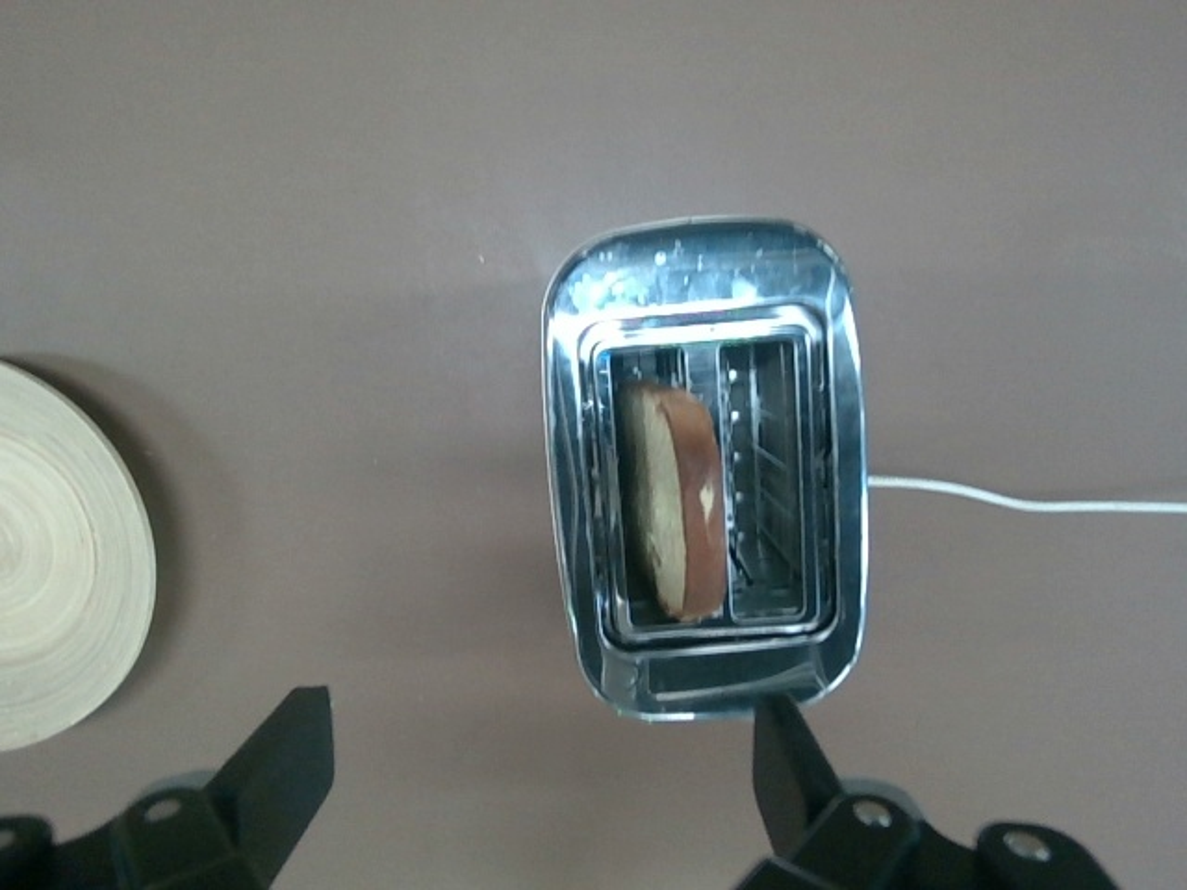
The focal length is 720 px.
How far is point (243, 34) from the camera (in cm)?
49.7
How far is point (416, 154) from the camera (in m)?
0.51
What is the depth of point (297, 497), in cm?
54.1
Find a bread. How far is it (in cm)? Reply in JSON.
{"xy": [674, 495], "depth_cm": 31.0}
